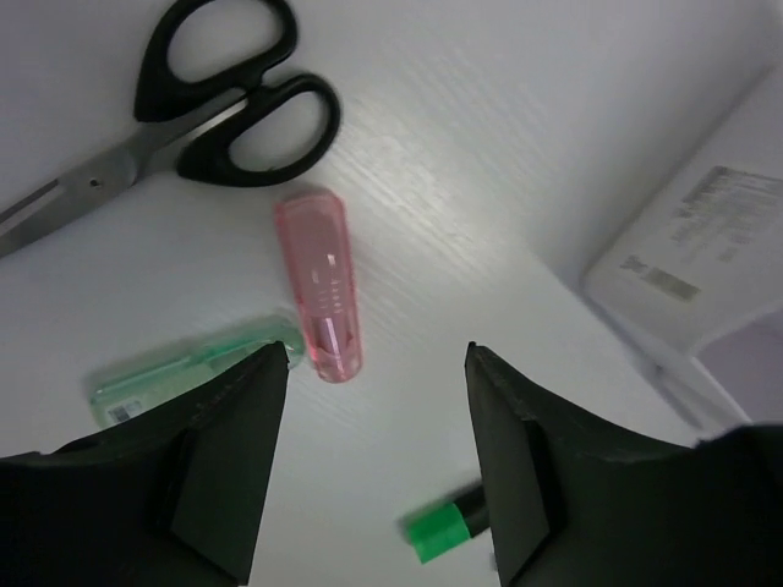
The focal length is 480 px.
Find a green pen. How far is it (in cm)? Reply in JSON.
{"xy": [438, 532], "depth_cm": 26.7}
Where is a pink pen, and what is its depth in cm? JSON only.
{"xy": [321, 287], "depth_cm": 19.4}
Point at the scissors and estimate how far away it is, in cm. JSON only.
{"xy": [184, 121], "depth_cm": 15.9}
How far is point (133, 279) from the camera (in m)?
0.179
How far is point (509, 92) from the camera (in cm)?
19.4
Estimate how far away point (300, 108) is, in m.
0.172
